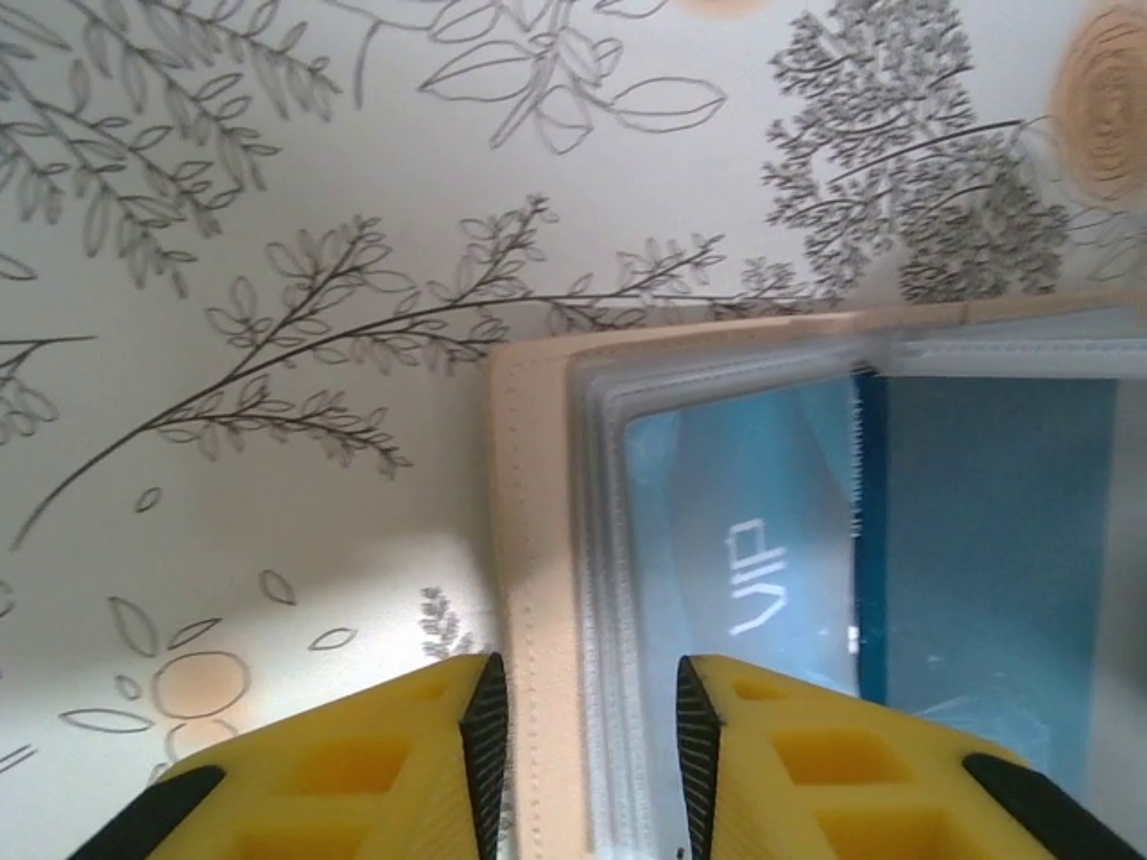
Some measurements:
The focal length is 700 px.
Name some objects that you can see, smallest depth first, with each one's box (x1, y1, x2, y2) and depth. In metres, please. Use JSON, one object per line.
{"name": "beige card holder", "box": [487, 292, 1142, 860], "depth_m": 0.109}
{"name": "blue plastic card", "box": [625, 378, 857, 833], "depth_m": 0.120}

